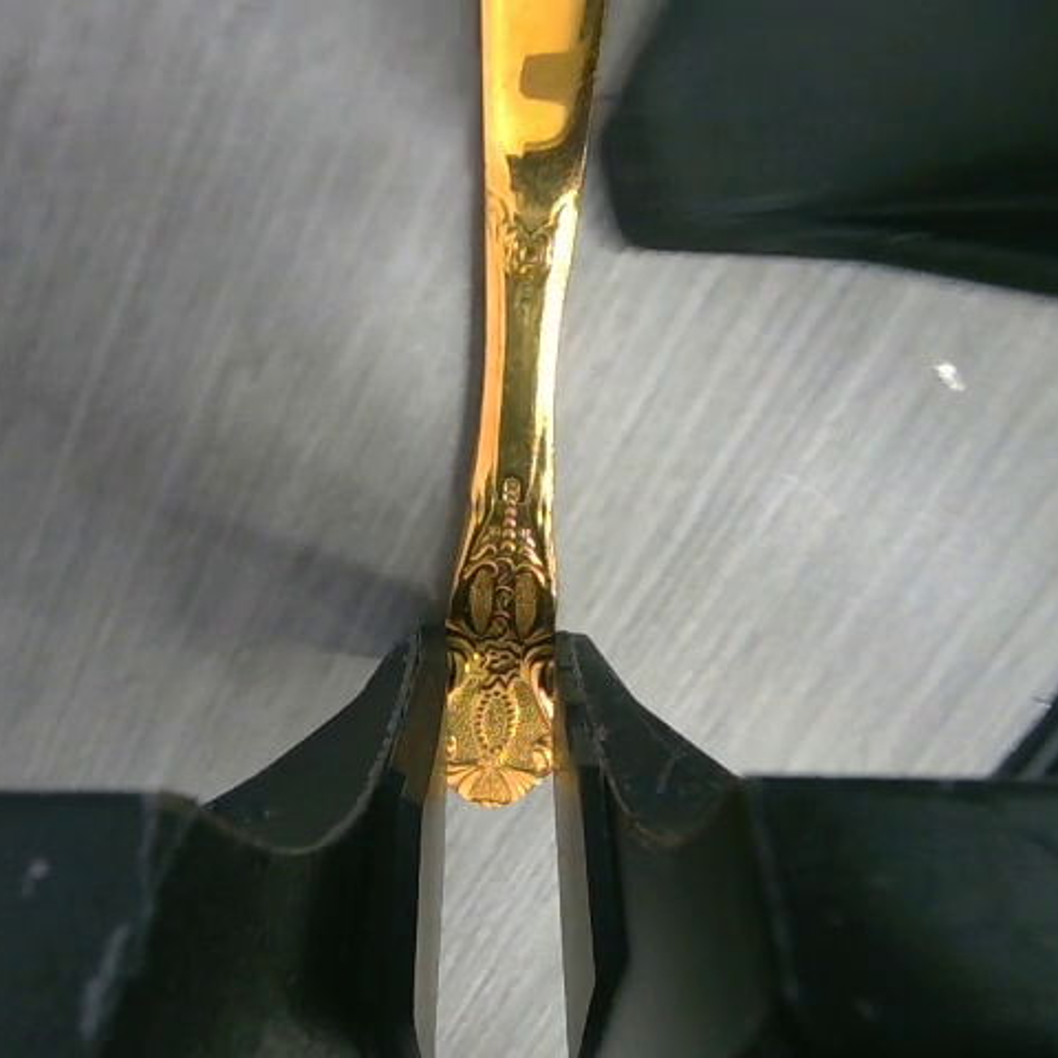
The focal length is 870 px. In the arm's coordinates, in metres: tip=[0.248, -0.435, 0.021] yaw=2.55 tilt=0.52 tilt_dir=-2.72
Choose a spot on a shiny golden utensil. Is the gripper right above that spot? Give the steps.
Shiny golden utensil: pixel (538, 42)
Where the gripper would land: (485, 617)
Gap right in the image: about 0.005 m
Gap up in the image: about 0.090 m
Image right, in the arm's axes = (cos(yaw), sin(yaw)) = (cos(2.55), sin(2.55)) = (-0.830, 0.558)
Image up, in the arm's axes = (-sin(yaw), cos(yaw)) = (-0.558, -0.830)
Move = gap right * image right + gap up * image up = 0.005 * (-0.830, 0.558) + 0.090 * (-0.558, -0.830) = (-0.054, -0.072) m
Target = tip + move = (0.248, -0.435) + (-0.054, -0.072) = (0.194, -0.507) m
Distance to move = sqrt((-0.054)^2 + (-0.072)^2) = 0.090 m
Lined up (within 0.02 m)? 0.090 >= 0.02, so no
